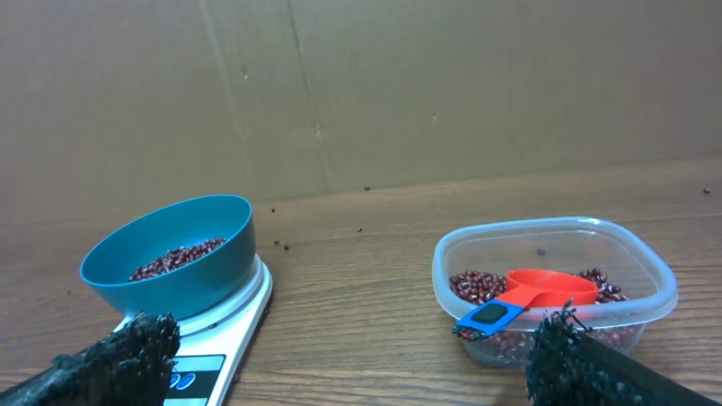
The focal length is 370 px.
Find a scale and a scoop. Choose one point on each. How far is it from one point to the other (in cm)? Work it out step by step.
Scale: pixel (219, 331), depth ≈ 34.6 cm
Scoop: pixel (539, 288), depth ≈ 26.1 cm
Offset across the image ≈ 26.9 cm
Depth offset = 34.6 - 26.1 = 8.5 cm
Distance = √(offset across the image² + depth offset²) = √(26.9² + 8.5²) = 28.2 cm
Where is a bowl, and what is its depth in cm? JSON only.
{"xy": [182, 292], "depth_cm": 31.9}
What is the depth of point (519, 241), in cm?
33.1
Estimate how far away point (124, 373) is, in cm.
7.4
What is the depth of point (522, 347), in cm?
26.0
